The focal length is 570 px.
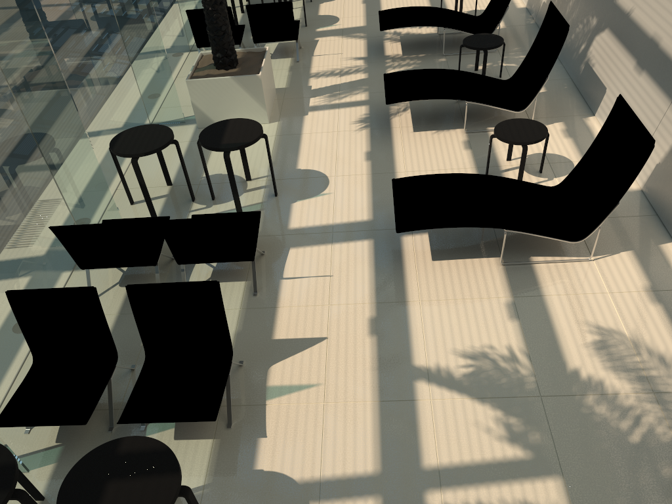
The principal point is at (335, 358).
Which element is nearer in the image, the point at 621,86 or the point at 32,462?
the point at 32,462

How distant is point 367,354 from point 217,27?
5.22 metres

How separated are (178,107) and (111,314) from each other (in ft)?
13.0

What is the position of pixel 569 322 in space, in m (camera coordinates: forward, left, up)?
(4.82, -1.97, 0.30)

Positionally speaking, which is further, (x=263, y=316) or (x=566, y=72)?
(x=566, y=72)

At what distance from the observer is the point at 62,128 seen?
5.22 metres

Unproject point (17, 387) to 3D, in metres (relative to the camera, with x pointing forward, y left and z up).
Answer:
(4.82, 2.68, -0.24)

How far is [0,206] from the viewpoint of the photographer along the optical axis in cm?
478

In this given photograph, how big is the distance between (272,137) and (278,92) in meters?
1.42

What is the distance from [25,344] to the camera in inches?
199

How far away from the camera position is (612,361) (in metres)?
4.49

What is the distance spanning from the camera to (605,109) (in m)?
6.99

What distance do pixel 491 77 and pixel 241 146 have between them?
4484 millimetres

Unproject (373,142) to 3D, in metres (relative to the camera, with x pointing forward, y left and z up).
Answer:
(7.23, -0.47, 2.73)

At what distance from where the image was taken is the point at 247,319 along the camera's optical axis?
5165mm

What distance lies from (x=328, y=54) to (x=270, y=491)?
8.04 metres

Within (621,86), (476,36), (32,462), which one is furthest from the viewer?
(476,36)

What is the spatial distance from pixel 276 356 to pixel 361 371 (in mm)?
744

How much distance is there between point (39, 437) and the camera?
14.6ft

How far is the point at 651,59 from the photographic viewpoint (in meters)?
6.13

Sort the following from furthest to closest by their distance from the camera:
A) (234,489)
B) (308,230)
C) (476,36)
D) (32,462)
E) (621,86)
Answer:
1. (476,36)
2. (621,86)
3. (308,230)
4. (32,462)
5. (234,489)

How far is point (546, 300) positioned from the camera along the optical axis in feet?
16.5
